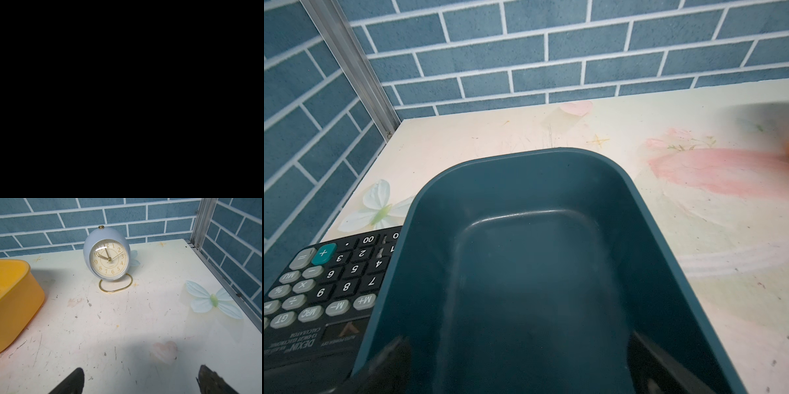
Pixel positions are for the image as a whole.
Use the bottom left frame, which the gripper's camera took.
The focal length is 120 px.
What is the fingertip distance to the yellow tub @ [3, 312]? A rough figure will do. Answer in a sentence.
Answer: The fingertips are 0.20 meters from the yellow tub @ [3, 312].
